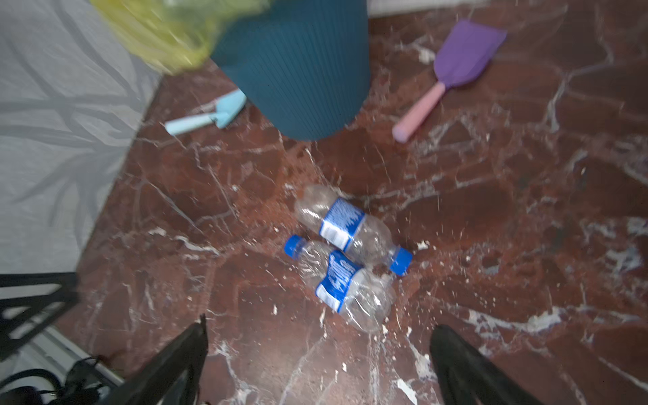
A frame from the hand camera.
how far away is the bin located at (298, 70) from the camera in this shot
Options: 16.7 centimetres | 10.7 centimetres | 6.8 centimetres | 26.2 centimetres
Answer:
26.2 centimetres
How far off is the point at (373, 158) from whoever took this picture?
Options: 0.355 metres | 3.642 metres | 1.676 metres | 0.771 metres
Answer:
0.355 metres
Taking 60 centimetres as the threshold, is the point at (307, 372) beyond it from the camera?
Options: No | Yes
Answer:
No
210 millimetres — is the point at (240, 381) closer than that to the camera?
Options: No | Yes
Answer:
No
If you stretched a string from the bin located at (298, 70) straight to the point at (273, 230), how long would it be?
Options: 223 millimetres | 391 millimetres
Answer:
223 millimetres
